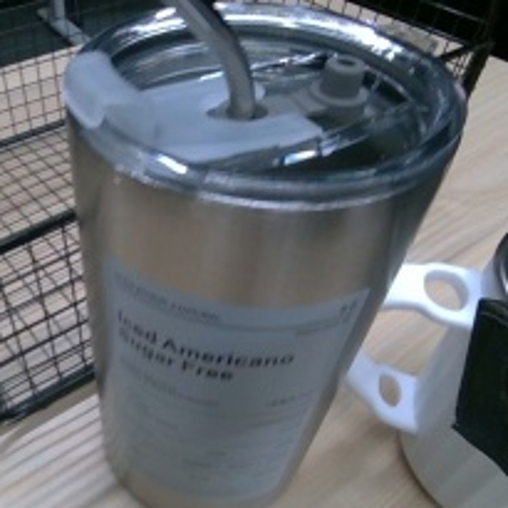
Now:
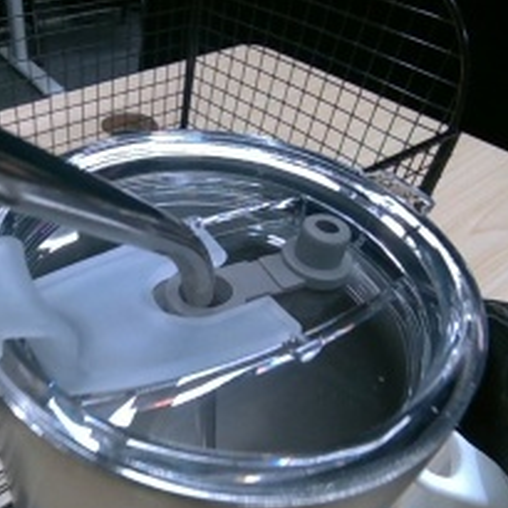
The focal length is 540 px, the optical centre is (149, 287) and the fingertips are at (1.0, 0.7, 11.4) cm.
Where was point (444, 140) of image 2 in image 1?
[478, 49]
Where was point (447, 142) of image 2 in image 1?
[480, 52]
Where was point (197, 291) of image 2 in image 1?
[241, 110]
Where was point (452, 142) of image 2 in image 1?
[485, 52]
